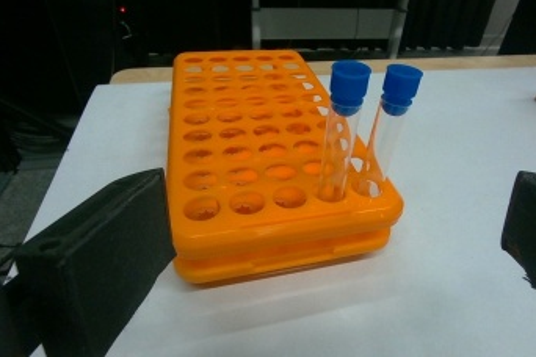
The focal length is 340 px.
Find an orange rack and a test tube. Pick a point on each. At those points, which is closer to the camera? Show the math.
Orange rack: pixel (254, 223), depth ≈ 16.7 cm
Test tube: pixel (348, 85), depth ≈ 13.6 cm
Compare the depths: 13.6 < 16.7
Closer: test tube
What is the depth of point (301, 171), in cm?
20.0
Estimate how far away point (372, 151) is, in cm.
18.0
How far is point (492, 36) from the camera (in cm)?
257.5
